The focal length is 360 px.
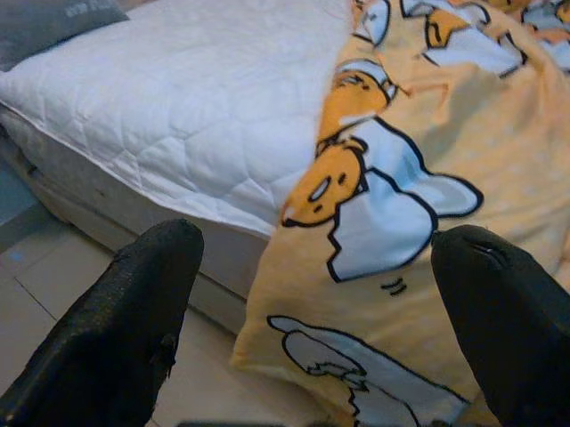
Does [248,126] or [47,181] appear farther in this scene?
[47,181]

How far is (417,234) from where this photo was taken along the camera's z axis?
0.325 meters

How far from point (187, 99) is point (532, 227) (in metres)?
0.541

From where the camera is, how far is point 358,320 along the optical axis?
0.366 metres

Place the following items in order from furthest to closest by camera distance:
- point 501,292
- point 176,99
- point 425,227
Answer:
point 176,99 → point 425,227 → point 501,292

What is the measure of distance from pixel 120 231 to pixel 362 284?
2.517 feet

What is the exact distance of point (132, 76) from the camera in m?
0.750

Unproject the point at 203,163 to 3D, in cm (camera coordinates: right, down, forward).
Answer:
(-12.3, -7.4, 53.2)

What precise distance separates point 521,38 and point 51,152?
97.1cm

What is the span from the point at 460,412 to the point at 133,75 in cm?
79.6

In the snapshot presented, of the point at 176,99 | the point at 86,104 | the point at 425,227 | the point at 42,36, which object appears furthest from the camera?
the point at 42,36

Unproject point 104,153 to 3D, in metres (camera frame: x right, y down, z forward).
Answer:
(-0.347, -0.115, 0.688)

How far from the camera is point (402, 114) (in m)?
0.378

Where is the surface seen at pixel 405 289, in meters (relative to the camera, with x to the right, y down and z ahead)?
(0.109, 0.070, 0.337)

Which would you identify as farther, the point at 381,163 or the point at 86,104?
the point at 86,104

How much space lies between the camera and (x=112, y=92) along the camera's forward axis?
28.36 inches

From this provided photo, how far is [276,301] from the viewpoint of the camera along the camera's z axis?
1.359 ft

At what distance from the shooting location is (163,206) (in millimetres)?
594

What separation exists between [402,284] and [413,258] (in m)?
0.029

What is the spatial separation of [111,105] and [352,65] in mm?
462

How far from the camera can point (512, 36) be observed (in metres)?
0.471

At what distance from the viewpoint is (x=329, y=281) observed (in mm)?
361

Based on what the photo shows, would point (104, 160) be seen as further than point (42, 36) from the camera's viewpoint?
No
